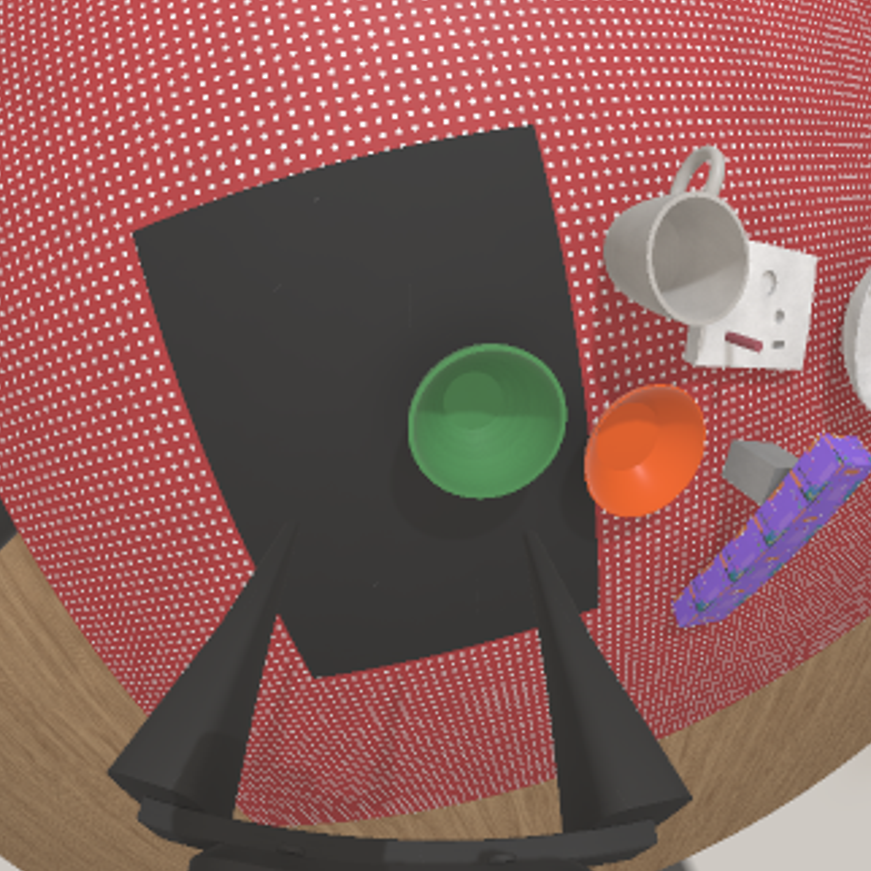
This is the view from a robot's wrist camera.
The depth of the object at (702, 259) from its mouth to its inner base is 6 centimetres.
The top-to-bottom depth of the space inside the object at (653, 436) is 3 centimetres.
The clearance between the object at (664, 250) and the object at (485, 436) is 7 centimetres.
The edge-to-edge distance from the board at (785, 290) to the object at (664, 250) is 1 centimetre.
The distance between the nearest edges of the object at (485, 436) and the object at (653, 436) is 3 centimetres.
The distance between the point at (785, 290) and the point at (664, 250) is 12 centimetres.
